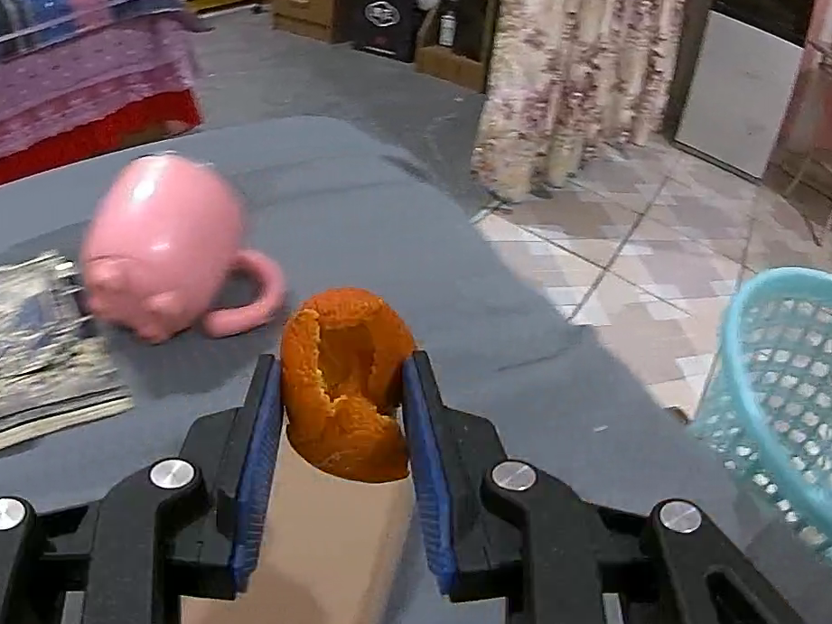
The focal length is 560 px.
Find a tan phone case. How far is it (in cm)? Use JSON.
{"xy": [291, 617], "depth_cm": 16.2}
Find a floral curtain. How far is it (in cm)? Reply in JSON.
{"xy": [594, 3], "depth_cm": 102.6}
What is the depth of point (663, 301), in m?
1.022
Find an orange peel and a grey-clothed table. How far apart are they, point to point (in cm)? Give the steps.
Orange peel: at (348, 382), depth: about 11.1 cm
Grey-clothed table: at (24, 480), depth: about 19.7 cm
Gap in the image plane: about 15.8 cm
Depth gap = 19.7 - 11.1 = 8.6 cm
Straight-line distance = sqrt(gap in the image plane^2 + depth gap^2) = sqrt(15.8^2 + 8.6^2) = 18.0 cm
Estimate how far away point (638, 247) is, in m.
1.170
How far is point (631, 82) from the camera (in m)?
1.330
